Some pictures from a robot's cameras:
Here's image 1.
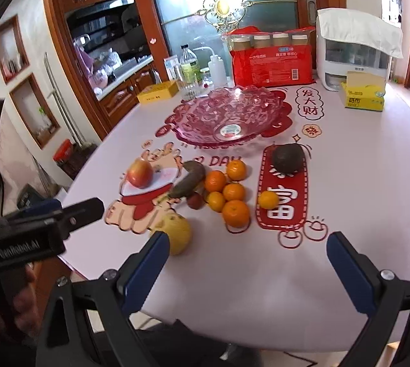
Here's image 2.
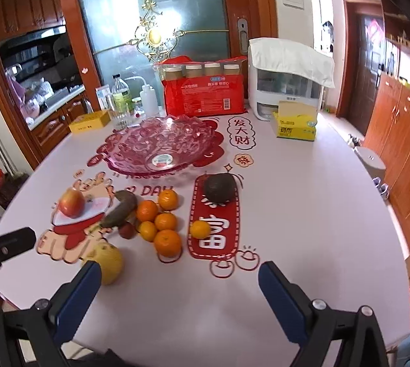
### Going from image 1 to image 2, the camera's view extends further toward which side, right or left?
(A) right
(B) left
(A) right

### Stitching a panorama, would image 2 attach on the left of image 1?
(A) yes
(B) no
(B) no

